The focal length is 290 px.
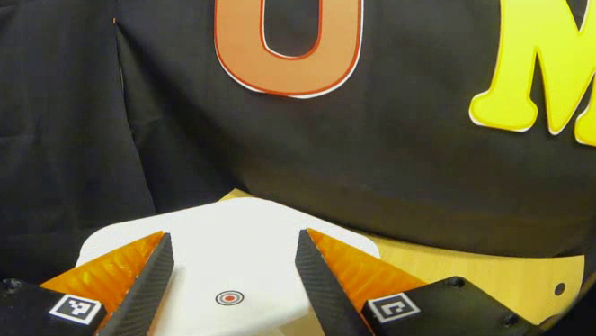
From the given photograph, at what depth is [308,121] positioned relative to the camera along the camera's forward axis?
467 mm

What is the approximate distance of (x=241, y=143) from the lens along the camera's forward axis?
55.5 cm

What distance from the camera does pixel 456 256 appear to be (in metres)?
0.535

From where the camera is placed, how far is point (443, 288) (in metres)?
0.087

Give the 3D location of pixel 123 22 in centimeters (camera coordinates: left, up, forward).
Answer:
(39.0, 36.6, 48.5)

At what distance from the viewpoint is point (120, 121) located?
0.617 meters

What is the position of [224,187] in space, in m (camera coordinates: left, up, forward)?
(0.187, -0.061, 0.724)

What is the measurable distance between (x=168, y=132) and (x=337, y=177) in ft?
1.375

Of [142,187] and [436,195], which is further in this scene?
[142,187]

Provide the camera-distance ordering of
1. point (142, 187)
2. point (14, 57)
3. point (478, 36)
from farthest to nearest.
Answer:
point (142, 187), point (14, 57), point (478, 36)

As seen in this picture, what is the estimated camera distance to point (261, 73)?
45.3cm

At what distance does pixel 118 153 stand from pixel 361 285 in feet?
2.417

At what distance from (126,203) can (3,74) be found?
0.530 meters

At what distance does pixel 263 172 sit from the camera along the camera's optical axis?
0.585m

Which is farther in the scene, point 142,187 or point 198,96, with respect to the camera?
point 142,187

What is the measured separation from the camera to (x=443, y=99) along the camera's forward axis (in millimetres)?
359

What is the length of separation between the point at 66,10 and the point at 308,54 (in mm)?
567
